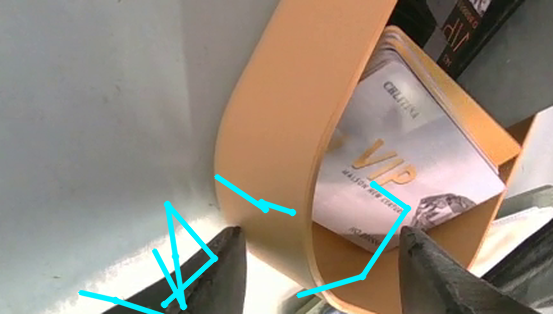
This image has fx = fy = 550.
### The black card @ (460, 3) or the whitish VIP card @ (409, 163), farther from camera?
the black card

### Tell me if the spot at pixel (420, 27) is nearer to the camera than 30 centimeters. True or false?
true

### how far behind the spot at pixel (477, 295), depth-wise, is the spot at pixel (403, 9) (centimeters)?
7.8 centimeters

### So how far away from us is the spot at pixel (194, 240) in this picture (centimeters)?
16.0 centimeters

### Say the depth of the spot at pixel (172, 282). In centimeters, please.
10.4 centimeters

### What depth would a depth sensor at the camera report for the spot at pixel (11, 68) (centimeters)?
11.7 centimeters

